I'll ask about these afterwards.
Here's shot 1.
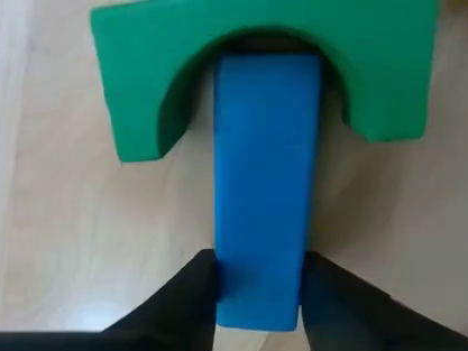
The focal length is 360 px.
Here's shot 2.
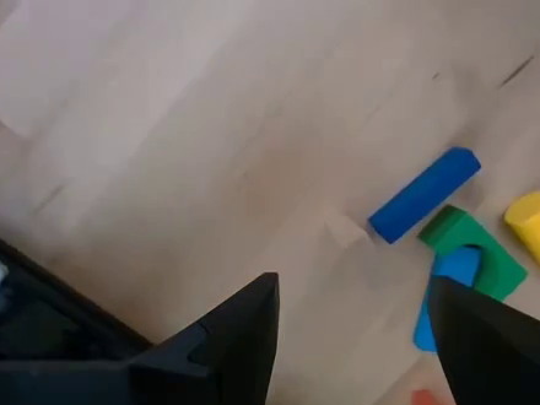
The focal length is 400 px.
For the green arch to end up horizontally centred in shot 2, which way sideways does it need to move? Left.
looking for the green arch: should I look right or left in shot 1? Right.
